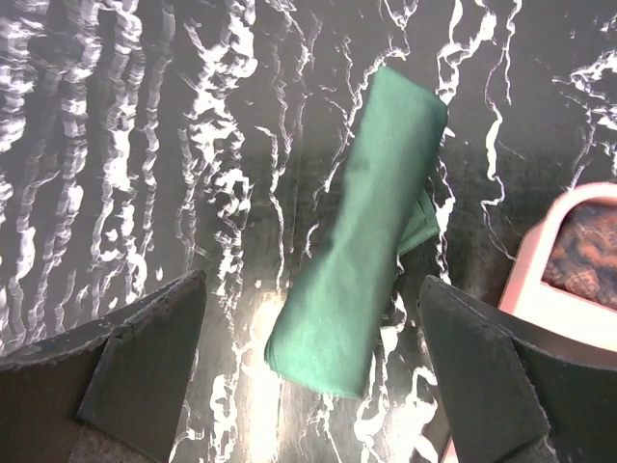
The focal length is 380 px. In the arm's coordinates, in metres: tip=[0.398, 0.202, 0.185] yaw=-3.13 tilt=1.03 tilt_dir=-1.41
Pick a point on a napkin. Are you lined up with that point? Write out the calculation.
Napkin: at (362, 280)
Going straight down, the gripper lands at: (356, 286)
Gap right in the picture ~ 0.004 m
Gap up in the picture ~ 0.005 m
Picture right, in the arm's axes = (cos(yaw), sin(yaw)) = (cos(-3.13), sin(-3.13)) = (-1.000, -0.012)
Picture up, in the arm's axes = (-sin(yaw), cos(yaw)) = (0.012, -1.000)
Move = gap right * picture right + gap up * picture up = 0.004 * (-1.000, -0.012) + 0.005 * (0.012, -1.000) = (-0.004, -0.005) m
Target = tip + move = (0.398, 0.202) + (-0.004, -0.005) = (0.394, 0.197) m
Length of the move = sqrt((-0.004)**2 + (-0.005)**2) = 0.006 m
Lined up (within 0.02 m)? 0.006 < 0.02, so yes
